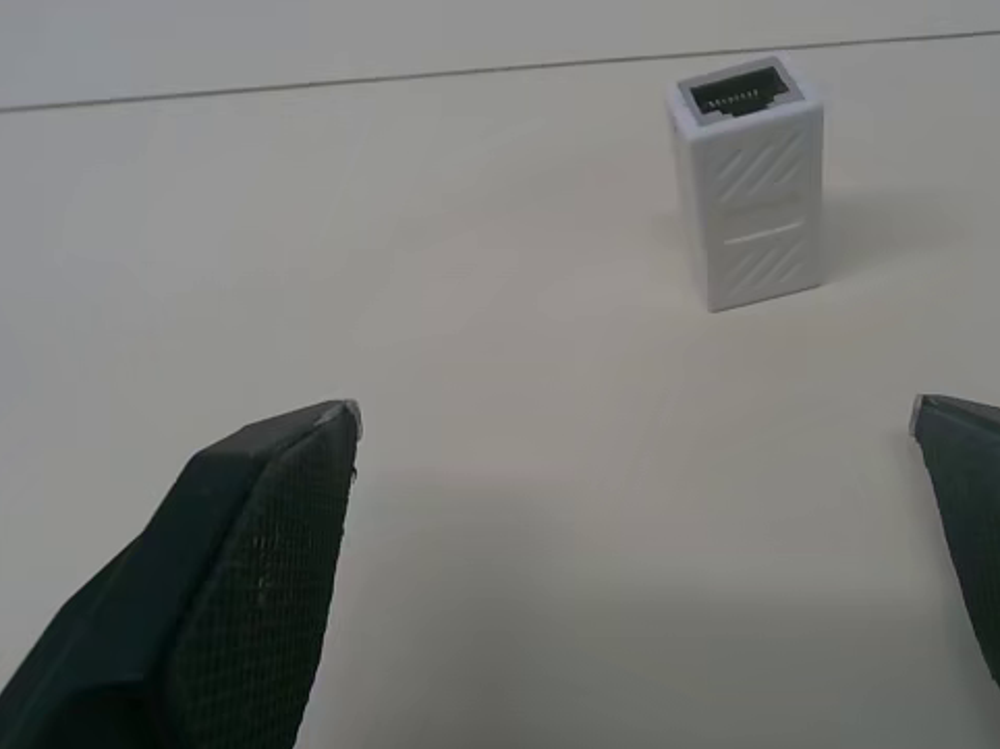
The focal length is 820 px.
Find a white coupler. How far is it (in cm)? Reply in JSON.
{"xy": [752, 181], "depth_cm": 13.1}
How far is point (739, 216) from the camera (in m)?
0.136
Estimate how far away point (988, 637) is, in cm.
8.2
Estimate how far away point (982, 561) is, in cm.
8.3
